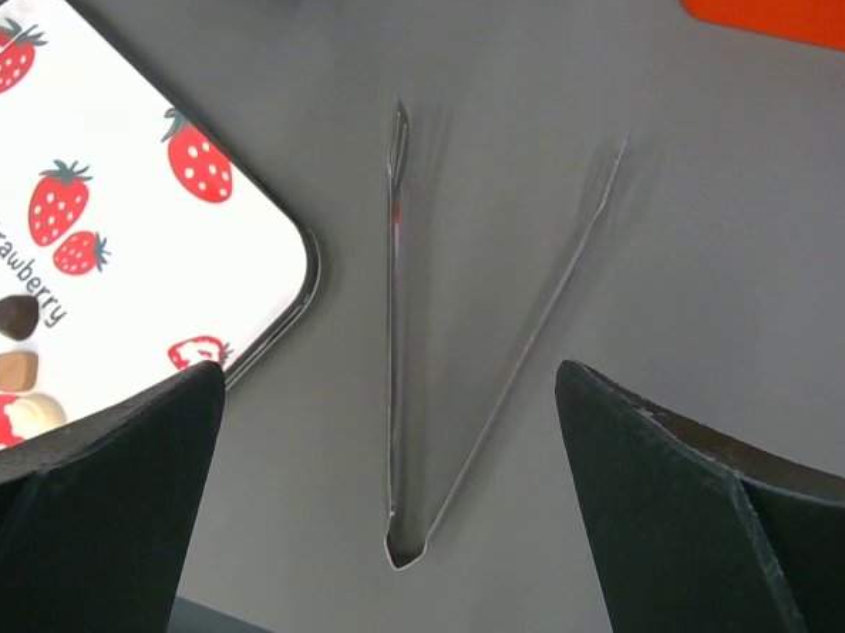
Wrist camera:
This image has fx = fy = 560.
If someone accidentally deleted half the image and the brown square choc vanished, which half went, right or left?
left

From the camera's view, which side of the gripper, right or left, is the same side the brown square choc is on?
left

